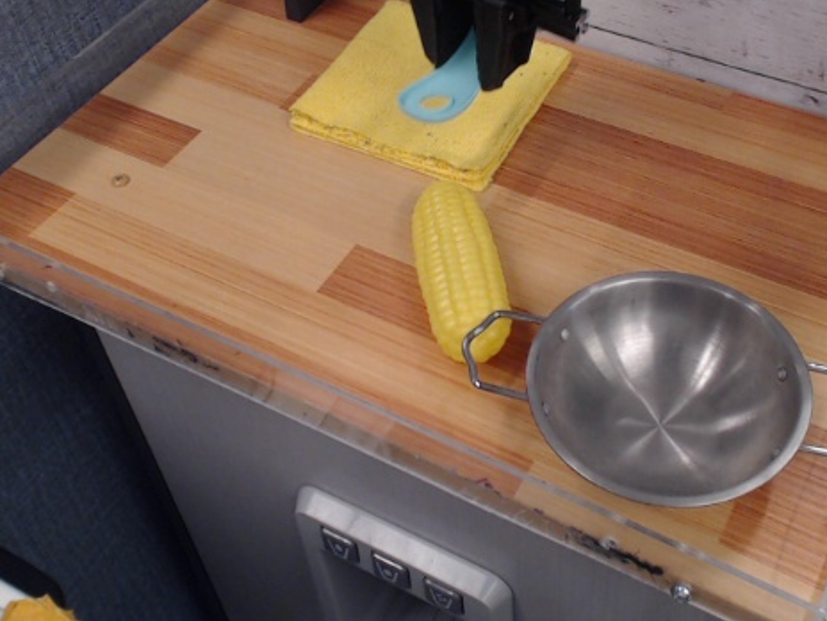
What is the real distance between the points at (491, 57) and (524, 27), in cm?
1.9
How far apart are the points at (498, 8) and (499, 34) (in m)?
0.013
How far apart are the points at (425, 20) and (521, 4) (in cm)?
4.7
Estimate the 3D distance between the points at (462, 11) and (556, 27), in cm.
6.2
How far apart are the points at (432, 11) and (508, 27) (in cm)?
4.0
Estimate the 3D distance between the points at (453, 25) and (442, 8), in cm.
1.5
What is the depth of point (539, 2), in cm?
42.2
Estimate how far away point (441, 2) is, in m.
0.449
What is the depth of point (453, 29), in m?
0.466
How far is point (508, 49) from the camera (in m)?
0.433
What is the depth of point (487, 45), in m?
0.436
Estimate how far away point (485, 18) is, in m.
0.426
